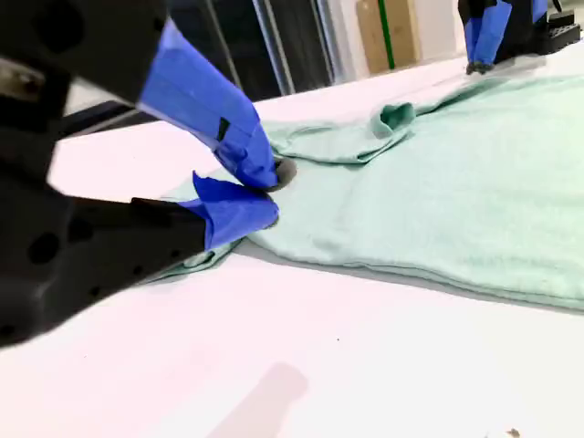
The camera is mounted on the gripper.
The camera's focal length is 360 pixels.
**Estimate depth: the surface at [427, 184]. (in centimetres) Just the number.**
29.4

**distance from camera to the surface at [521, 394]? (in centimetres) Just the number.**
15.2

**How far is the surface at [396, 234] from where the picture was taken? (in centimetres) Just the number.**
25.4

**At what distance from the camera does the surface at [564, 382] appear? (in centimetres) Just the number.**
15.1

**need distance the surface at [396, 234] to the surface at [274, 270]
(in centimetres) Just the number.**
9.6

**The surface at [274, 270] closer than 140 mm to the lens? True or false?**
False.

